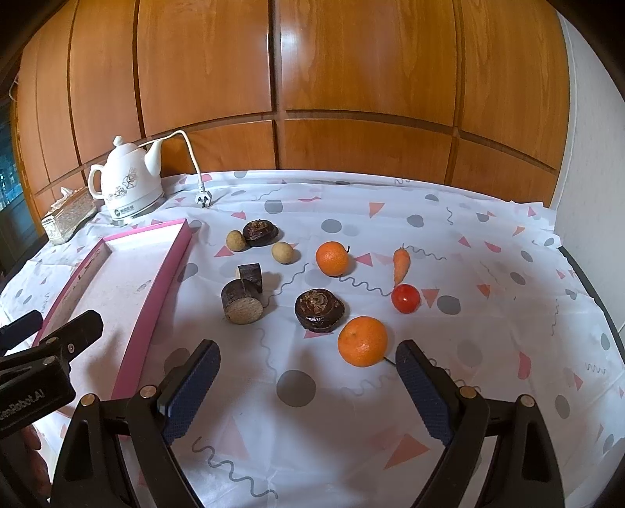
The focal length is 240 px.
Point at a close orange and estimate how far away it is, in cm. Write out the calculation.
Location: (363, 339)
Opposite edges: (355, 366), (370, 317)
Size in the image = √((370 - 355)² + (366 - 317)²) = 51 px
Real size ≈ 3.9 cm
Distance = focal length · real size / size in the image = 240 · 3.9 / 51 = 18.4 cm
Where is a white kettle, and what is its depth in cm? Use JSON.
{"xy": [131, 186], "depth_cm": 37.6}
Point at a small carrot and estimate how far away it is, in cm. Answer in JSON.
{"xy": [400, 258], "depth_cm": 27.5}
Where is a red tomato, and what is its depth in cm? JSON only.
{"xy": [404, 297], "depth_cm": 21.9}
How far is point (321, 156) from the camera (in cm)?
46.6
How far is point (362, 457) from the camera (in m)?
0.122
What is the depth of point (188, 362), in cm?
8.6
